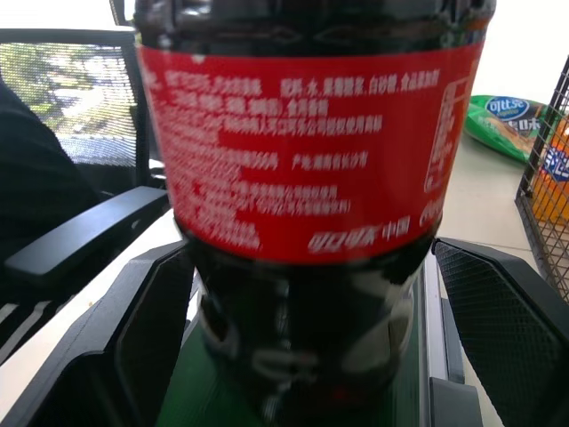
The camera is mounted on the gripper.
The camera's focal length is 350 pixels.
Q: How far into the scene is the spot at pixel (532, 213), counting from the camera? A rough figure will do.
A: roughly 298 mm
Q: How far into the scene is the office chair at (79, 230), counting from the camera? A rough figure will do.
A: roughly 455 mm
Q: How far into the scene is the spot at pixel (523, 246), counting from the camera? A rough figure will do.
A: roughly 275 mm
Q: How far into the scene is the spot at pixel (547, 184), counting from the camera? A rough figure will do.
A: roughly 281 mm
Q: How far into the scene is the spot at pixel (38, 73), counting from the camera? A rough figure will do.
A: roughly 679 mm
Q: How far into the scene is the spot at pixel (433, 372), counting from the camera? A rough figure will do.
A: roughly 109 mm
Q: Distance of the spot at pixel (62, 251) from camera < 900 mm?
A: yes
